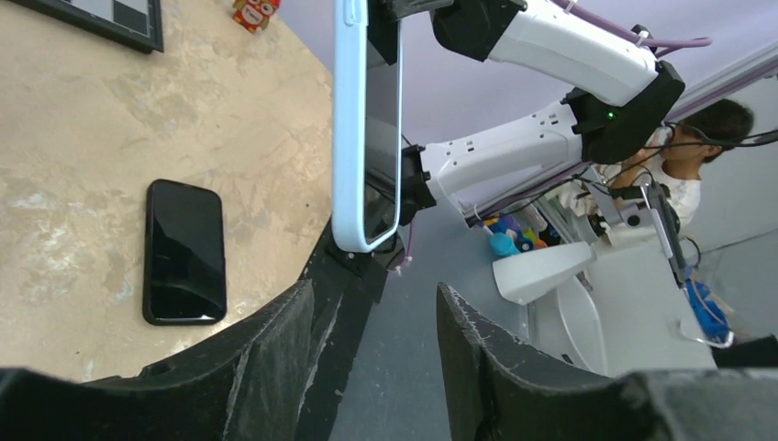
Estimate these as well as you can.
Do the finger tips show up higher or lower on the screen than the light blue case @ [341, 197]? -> Lower.
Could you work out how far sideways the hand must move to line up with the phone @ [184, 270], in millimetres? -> 197 mm left.
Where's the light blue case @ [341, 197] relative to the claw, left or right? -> Left.
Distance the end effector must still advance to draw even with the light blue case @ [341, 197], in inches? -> 0.8 in.
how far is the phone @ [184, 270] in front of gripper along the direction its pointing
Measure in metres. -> 0.141 m.
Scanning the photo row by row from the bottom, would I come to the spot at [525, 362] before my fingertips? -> Yes.
